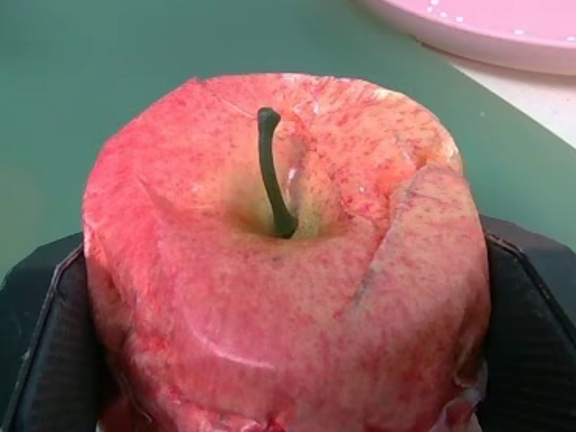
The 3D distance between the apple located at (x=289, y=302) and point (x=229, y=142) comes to 1.3in.
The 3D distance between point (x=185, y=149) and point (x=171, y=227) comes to 0.7in.
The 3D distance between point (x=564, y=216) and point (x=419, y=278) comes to 4.5in.
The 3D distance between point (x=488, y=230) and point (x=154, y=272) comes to 1.8in.
